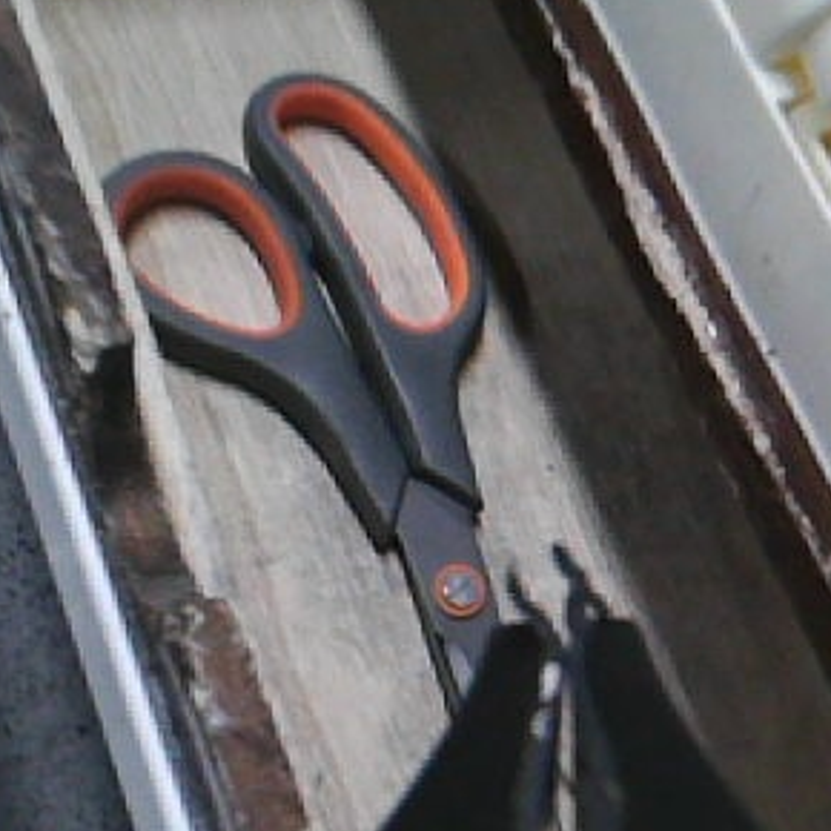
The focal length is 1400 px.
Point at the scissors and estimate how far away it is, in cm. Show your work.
Position in the image: (362, 373)
Endpoints: (246, 161), (497, 609)
Size in pixels = √((497 - 246)² + (609 - 161)²) = 514 px
Actual size ≈ 10.6 cm
Distance = focal length · actual size / size in pixels = 1400 · 10.6 / 514 = 28.9 cm
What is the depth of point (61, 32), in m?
0.292
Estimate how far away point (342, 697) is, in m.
0.255
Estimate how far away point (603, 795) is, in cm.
8.7
